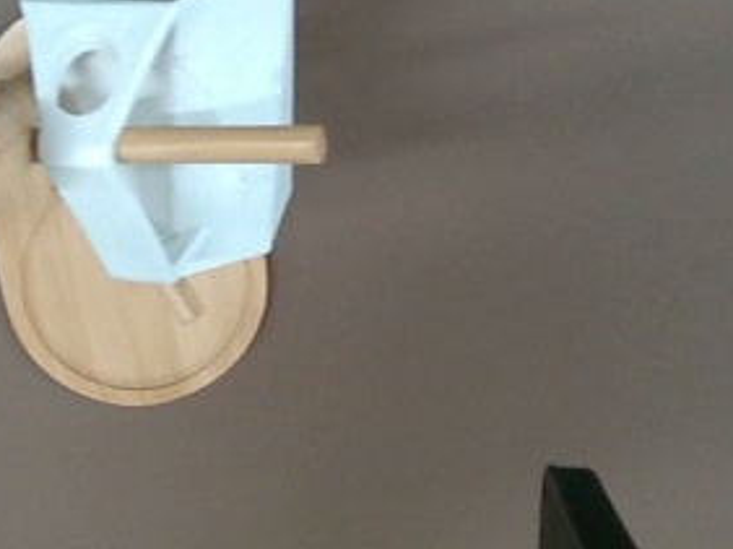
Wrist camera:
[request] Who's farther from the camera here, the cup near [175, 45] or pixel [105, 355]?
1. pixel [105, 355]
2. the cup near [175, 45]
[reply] 1.
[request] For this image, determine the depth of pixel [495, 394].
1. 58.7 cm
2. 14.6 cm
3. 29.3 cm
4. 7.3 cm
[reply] 1.
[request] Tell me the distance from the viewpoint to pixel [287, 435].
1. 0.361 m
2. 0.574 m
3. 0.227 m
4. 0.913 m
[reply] 2.
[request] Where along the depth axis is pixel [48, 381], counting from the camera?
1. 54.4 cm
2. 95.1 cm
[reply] 1.
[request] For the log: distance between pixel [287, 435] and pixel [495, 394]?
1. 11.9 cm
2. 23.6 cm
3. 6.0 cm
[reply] 1.
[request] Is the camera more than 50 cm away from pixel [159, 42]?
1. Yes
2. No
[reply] 2.
